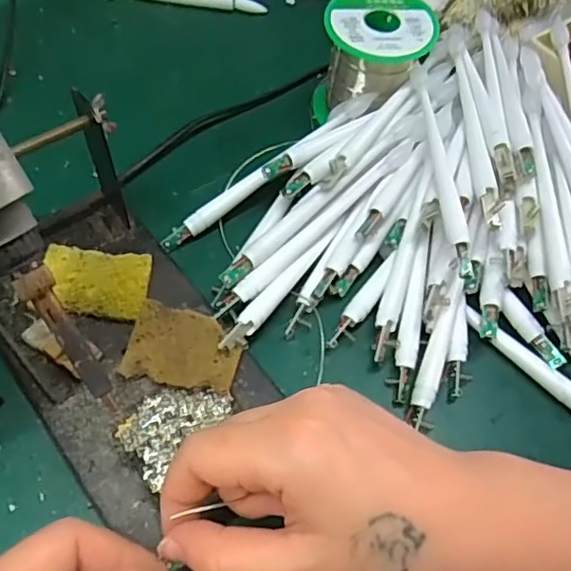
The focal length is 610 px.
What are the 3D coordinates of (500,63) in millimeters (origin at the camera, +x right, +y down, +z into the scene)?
(135, -139, 384)

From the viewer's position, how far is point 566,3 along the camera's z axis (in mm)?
424

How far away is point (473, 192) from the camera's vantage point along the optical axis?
1.089 ft

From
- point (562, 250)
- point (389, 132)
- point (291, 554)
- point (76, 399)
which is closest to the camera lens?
point (291, 554)

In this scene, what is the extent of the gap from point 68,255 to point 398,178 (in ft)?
0.625

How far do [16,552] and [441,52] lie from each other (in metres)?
0.359

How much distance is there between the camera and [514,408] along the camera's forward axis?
1.049 ft

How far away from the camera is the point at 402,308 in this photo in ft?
1.063

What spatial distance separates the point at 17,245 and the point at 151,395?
12.4 cm

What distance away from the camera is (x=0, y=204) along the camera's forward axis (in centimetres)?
17.5

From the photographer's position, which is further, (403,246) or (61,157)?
(61,157)

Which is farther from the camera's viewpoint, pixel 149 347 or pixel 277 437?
pixel 149 347

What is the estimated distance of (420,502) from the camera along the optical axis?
0.204 metres

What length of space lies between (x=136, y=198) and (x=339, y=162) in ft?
0.410

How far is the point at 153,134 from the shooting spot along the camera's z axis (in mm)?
390

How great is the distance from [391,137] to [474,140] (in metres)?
0.046

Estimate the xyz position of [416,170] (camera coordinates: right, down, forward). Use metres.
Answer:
(0.076, -0.066, 0.353)

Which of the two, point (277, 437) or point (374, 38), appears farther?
point (374, 38)

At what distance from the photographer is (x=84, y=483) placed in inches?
10.80

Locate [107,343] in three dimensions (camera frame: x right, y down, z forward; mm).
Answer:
(-92, 30, 309)

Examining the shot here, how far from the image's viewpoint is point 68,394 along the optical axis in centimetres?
29.3

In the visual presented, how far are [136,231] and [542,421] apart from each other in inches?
9.56

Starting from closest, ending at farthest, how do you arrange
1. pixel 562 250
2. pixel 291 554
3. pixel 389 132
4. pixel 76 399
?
pixel 291 554, pixel 76 399, pixel 562 250, pixel 389 132
